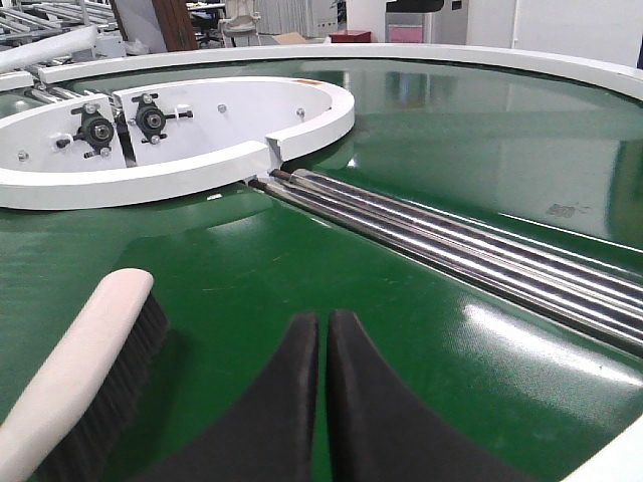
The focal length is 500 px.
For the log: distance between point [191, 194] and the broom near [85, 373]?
around 0.378 m

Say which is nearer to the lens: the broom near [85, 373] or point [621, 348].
the broom near [85, 373]

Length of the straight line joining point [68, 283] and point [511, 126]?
around 0.667 m

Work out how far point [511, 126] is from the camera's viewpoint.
around 0.796 m

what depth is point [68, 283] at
around 0.454 m

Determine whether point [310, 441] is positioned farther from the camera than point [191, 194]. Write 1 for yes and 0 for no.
0

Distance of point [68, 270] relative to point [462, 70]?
around 1.059 m

